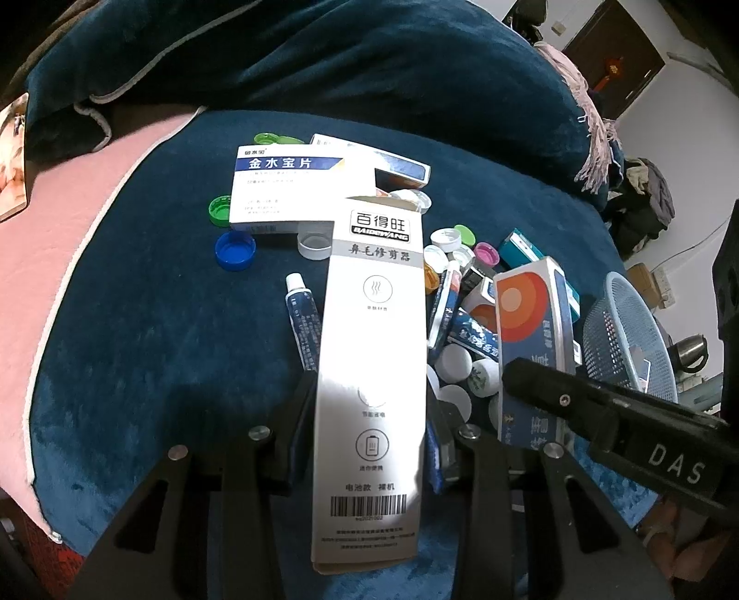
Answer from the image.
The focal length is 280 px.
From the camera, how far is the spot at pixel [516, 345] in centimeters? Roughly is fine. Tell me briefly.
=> The camera is 12 cm from the spot at pixel [516, 345].
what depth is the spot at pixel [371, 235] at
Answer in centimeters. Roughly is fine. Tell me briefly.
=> Roughly 10 cm.
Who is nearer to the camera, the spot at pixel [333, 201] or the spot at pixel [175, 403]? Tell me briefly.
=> Going with the spot at pixel [175, 403].
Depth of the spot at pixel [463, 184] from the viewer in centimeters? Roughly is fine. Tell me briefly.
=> Estimated at 37 cm.
